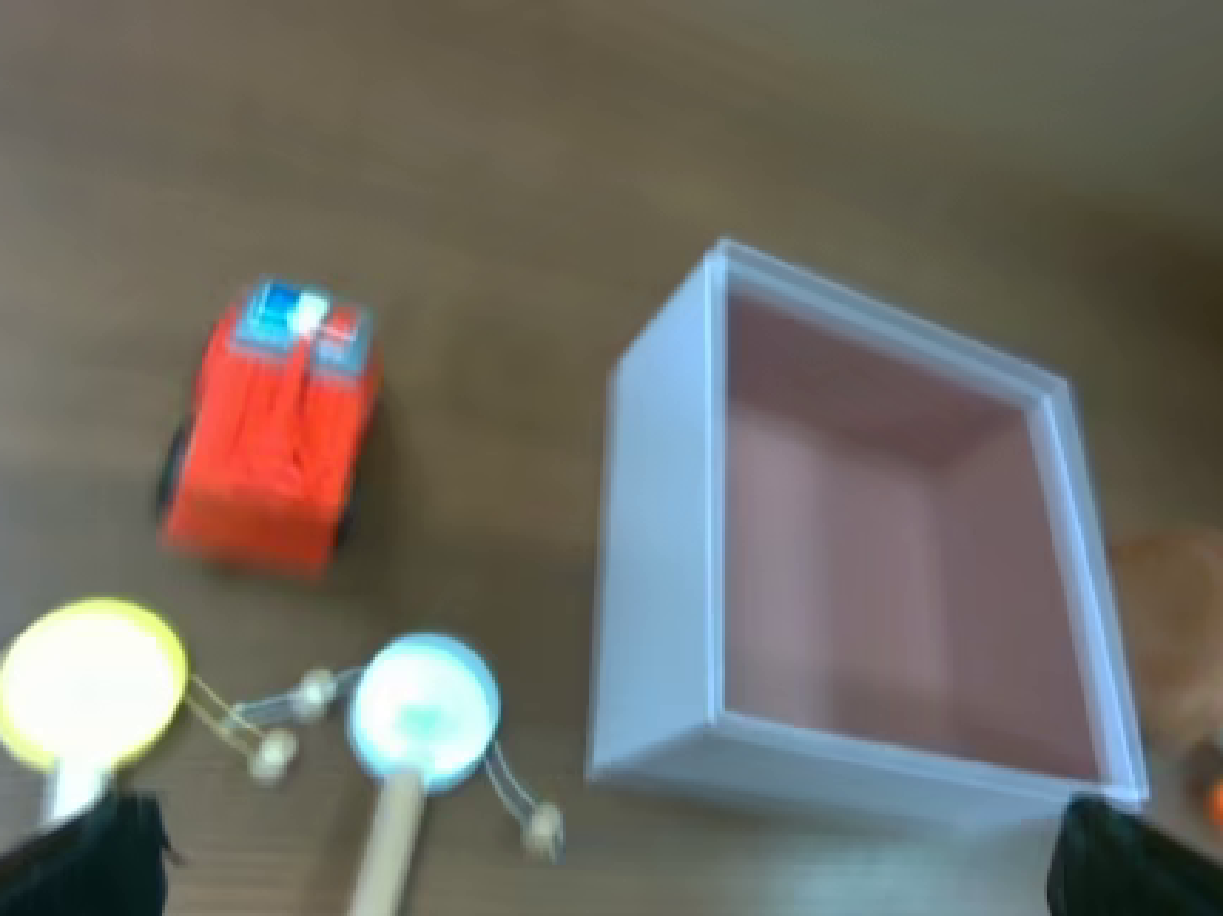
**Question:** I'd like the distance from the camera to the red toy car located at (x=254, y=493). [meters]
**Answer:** 0.267

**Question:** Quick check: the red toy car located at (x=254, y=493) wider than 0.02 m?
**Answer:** yes

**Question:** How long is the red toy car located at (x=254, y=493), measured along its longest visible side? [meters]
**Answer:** 0.091

